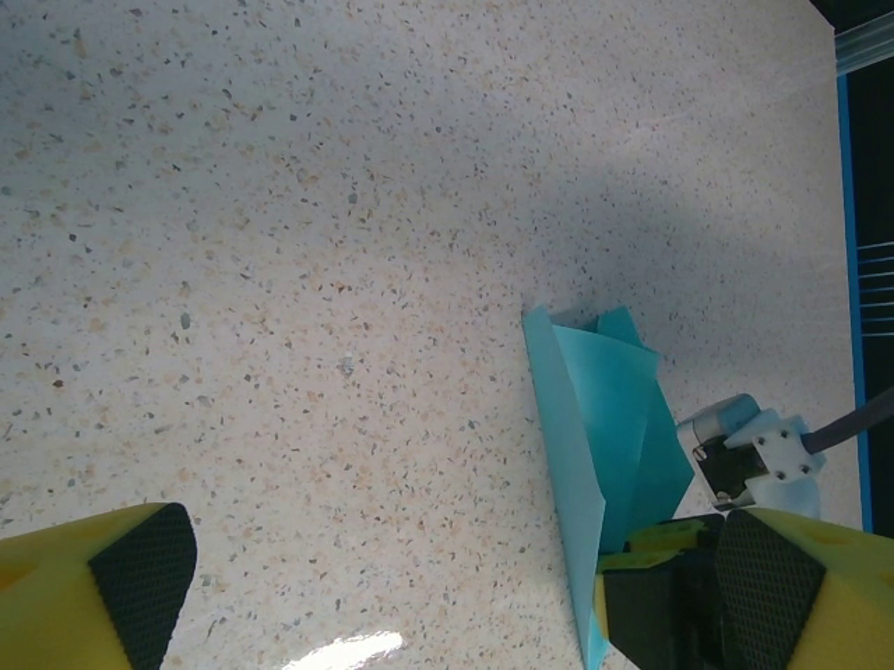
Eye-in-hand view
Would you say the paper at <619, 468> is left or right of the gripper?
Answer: Right.
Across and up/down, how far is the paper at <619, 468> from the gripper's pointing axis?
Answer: 9.6 centimetres to the right, 14.0 centimetres down.
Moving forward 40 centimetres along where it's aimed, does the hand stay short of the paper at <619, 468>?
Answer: No.
